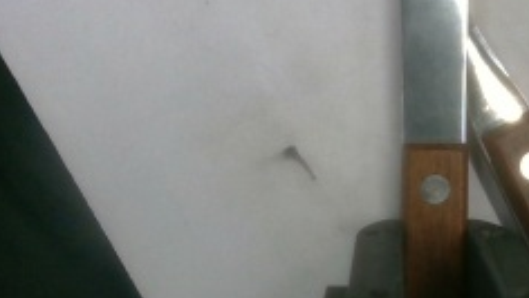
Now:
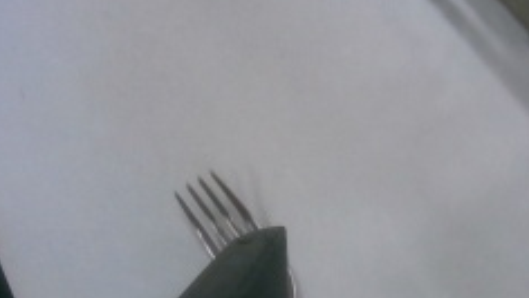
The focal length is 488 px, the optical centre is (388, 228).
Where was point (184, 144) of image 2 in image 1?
out of view
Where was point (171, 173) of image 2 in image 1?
out of view
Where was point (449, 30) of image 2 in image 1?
out of view
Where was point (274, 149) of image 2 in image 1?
out of view
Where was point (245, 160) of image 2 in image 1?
out of view
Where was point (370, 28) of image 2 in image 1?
out of view
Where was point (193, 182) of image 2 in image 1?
out of view
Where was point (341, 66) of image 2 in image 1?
out of view
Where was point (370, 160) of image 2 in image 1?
out of view
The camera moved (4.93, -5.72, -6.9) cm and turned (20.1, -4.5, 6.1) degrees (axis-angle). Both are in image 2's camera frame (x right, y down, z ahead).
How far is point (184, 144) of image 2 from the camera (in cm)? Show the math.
In image 1: out of view, so can't triangulate
Depth by eye ≈ 21.5 cm
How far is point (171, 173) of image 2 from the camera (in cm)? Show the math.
In image 1: out of view, so can't triangulate
Depth by eye ≈ 21.1 cm
